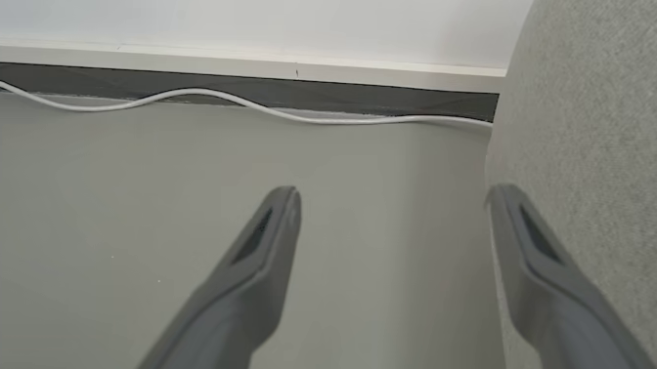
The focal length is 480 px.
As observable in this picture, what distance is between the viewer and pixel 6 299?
42.3 centimetres

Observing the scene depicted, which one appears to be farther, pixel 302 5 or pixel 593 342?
pixel 302 5

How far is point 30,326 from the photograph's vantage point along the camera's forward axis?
0.403m

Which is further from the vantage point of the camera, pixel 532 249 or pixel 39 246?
pixel 39 246

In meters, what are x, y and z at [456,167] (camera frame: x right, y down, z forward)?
(0.126, -0.017, 0.463)

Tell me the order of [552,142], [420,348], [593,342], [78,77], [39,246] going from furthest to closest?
[78,77] → [39,246] → [420,348] → [552,142] → [593,342]

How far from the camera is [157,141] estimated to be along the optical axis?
0.530 m

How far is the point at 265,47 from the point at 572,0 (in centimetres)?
37.1

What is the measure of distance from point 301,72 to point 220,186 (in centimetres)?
15.2

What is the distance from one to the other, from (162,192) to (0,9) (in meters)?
0.290

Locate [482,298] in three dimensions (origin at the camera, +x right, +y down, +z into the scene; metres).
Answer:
(0.122, 0.089, 0.374)

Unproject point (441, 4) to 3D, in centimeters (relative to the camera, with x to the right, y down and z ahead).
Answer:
(10.9, -17.3, 44.5)

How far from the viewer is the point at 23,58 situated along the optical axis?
0.576 meters

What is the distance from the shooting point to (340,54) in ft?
1.687

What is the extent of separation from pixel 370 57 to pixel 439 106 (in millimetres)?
93

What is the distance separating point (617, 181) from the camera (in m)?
0.149

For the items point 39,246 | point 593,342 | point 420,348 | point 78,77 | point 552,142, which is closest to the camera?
point 593,342

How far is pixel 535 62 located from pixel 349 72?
295 mm

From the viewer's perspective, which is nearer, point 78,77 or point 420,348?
point 420,348

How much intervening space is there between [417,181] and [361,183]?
54mm

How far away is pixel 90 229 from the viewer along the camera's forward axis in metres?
0.460

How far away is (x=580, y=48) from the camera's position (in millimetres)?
192

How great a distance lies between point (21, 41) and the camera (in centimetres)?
57.2
